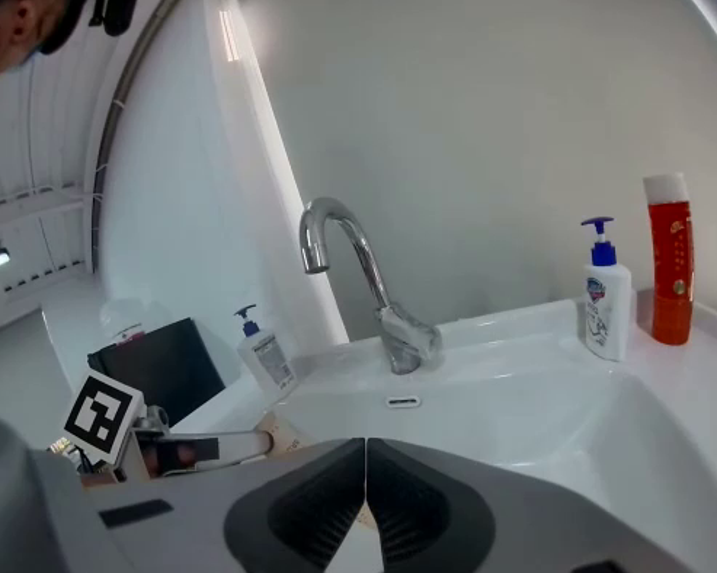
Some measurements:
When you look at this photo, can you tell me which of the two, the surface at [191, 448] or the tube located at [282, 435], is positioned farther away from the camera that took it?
the tube located at [282, 435]
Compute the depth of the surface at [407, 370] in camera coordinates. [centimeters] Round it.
31 centimeters
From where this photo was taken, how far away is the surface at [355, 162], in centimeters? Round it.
51 centimeters
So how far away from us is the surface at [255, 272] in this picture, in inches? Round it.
20 inches
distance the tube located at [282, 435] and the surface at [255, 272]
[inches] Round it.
15 inches
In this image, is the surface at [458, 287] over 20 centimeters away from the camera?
yes
